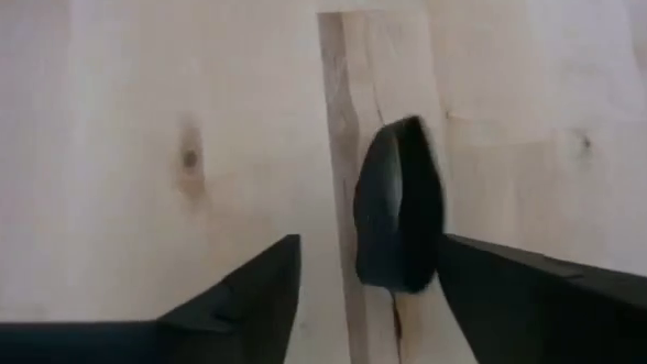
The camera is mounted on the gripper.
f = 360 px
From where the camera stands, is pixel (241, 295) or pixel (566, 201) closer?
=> Pixel (241, 295).
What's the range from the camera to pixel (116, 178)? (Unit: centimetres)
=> 12.6 centimetres.
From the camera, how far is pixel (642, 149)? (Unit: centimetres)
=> 13.8 centimetres.
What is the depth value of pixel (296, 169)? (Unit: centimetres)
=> 12.9 centimetres.
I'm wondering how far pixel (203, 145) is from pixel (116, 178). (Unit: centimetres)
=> 3.2 centimetres.
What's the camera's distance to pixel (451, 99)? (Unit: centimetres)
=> 13.7 centimetres.
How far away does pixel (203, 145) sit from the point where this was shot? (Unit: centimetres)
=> 12.9 centimetres.
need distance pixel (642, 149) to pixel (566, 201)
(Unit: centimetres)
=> 4.1 centimetres.
